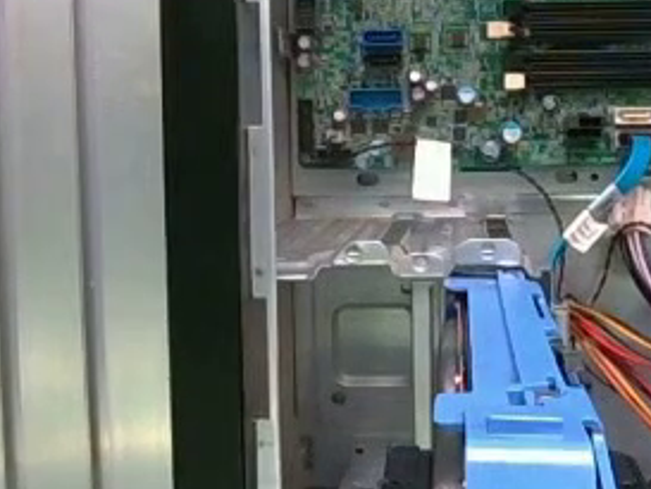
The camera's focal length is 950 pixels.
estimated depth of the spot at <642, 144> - 33.9cm
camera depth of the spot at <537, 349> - 17.4cm
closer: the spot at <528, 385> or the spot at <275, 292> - the spot at <528, 385>
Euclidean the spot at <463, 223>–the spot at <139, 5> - 17.9cm
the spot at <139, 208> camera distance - 42.5cm
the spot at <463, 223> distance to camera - 33.7cm
